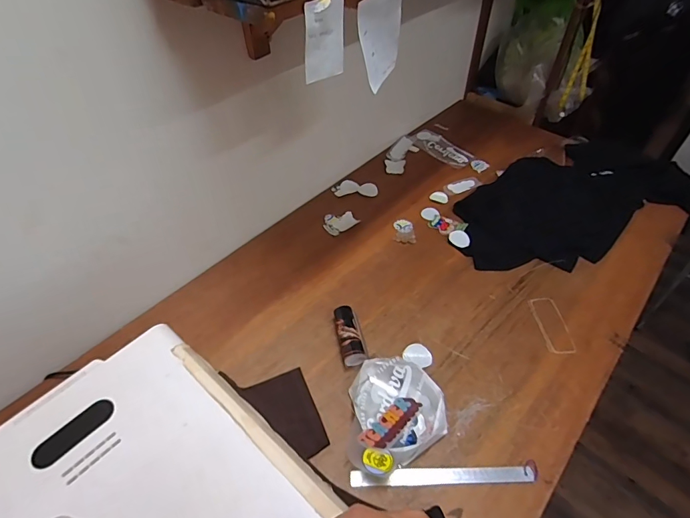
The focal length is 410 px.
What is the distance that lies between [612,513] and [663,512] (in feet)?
0.569

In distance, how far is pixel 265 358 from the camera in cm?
91.7

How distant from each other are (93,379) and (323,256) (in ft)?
1.962

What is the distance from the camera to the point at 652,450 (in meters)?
1.531

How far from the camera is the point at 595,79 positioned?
2.074 meters

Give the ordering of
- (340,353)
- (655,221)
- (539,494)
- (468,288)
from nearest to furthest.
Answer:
(539,494)
(340,353)
(468,288)
(655,221)

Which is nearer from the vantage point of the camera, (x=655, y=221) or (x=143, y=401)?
(x=143, y=401)

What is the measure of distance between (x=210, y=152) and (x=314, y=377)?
59.5cm

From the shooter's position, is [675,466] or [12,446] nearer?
[12,446]

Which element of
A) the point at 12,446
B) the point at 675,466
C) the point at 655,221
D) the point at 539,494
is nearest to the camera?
the point at 12,446

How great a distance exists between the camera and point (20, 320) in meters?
0.867

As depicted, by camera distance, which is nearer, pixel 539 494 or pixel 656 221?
pixel 539 494

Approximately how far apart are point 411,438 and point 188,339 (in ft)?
1.765

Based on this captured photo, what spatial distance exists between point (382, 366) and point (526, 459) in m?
0.319

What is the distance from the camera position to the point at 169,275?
3.421 ft

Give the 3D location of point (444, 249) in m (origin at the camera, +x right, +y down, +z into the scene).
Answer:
(0.276, -0.025, 1.125)

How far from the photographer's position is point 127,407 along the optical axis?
0.658 metres

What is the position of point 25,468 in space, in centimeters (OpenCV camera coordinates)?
(-46.4, 30.4, 59.1)

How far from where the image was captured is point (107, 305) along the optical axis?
0.971 metres

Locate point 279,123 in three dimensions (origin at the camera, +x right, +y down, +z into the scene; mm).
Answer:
(-171, -351, 1057)

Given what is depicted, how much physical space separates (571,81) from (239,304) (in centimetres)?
134.1

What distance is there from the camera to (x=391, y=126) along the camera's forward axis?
1427 mm

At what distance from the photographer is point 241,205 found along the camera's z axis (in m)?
1.122
